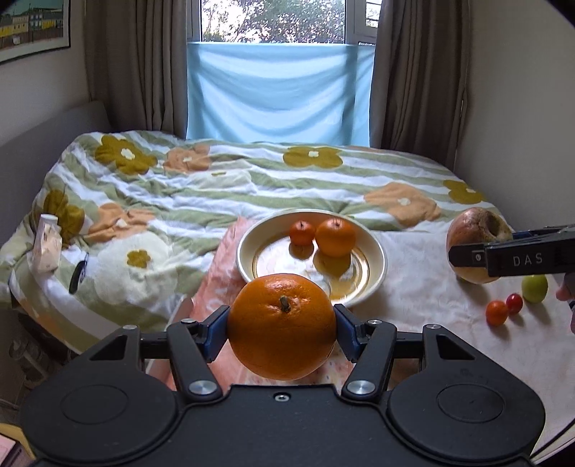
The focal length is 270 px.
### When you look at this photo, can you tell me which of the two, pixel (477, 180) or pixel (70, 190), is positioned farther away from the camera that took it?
pixel (477, 180)

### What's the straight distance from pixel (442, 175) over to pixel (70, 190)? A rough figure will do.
1.62 m

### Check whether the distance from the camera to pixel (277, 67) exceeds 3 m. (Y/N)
N

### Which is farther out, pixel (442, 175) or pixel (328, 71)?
pixel (328, 71)

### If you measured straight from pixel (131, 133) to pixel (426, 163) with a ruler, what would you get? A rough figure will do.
1.56 m

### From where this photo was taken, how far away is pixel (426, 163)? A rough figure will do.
1.20 m

